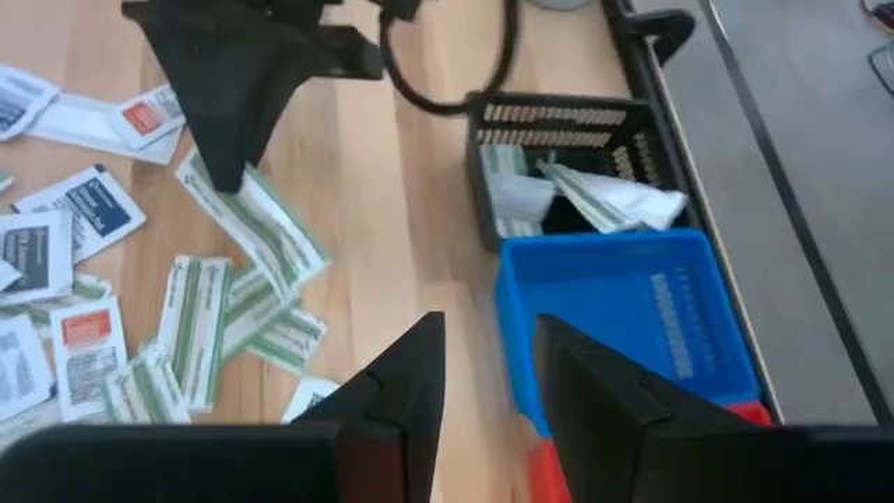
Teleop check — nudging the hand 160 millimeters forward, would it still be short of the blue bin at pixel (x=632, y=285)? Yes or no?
Yes.
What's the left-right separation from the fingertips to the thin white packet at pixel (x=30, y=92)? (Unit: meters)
Left 0.275 meters.
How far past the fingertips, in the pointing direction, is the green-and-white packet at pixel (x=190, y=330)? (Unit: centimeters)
13.0 centimeters.
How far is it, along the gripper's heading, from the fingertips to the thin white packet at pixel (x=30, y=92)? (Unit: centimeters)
20.4 centimeters.
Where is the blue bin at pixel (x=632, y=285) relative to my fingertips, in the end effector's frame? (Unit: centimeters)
Right 12.9 centimeters, down 9.0 centimeters and forward 21.8 centimeters.
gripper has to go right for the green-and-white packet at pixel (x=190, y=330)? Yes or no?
No.
